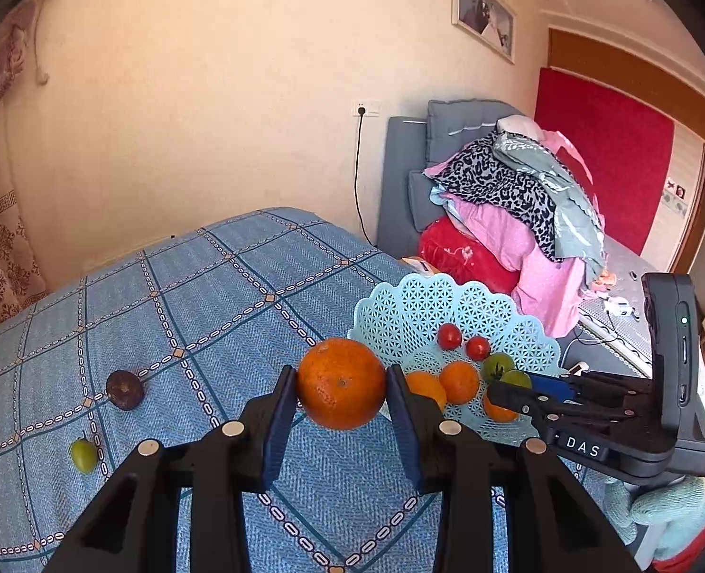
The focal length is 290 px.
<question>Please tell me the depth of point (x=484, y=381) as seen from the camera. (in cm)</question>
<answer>26.3 cm</answer>
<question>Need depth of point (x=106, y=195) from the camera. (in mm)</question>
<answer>717 mm</answer>
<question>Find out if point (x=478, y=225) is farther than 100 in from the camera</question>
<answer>Nope</answer>
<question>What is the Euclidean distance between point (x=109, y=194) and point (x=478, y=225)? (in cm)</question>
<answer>155.2 cm</answer>
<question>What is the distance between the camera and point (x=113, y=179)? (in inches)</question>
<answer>27.9 in</answer>
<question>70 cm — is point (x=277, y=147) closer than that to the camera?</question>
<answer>Nope</answer>
